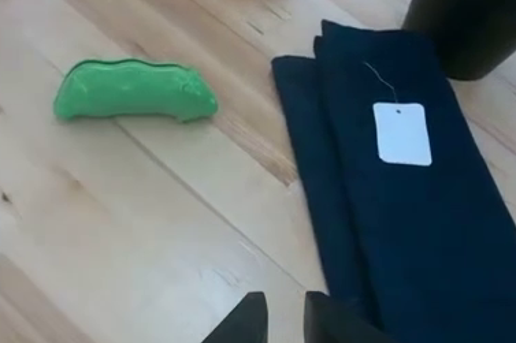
**Please work out how wide the lumpy green toy pea pod is. Give it in mm. A rough figure will do. Just the number.**
31

**Between the white label and the dark blue cloth, which is nearer the lens?**
dark blue cloth

**Determine the length of the lumpy green toy pea pod. Give it in mm. A rough figure will do. Just the number.**
86

